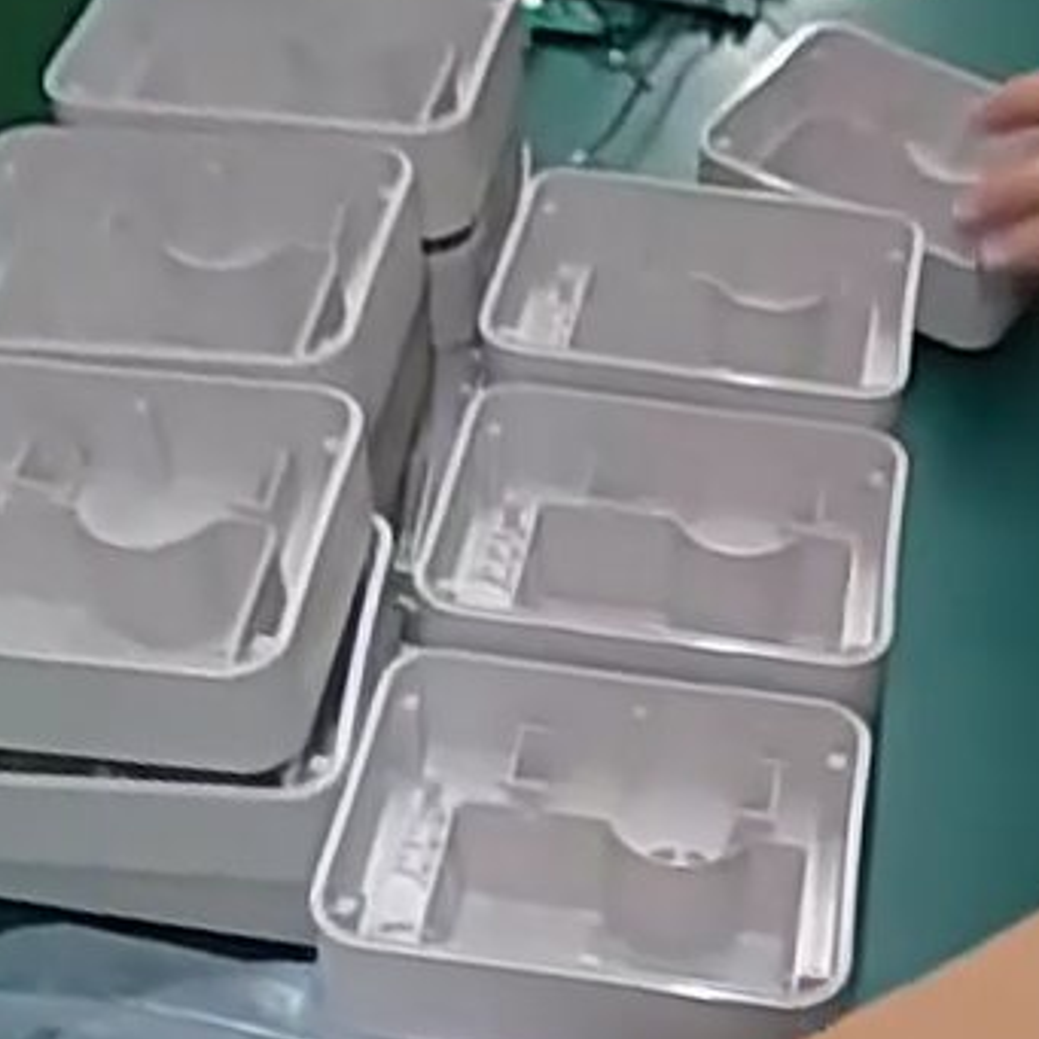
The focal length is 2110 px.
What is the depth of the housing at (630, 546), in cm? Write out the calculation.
Endpoints: (431, 507), (898, 573)
Actual span ≈ 13.3 cm
Apparent span = √((898 - 431)² + (573 - 507)²) = 472 px
Distance = focal length × actual span / apparent span = 2110 × 13.3 / 472 = 59.5 cm
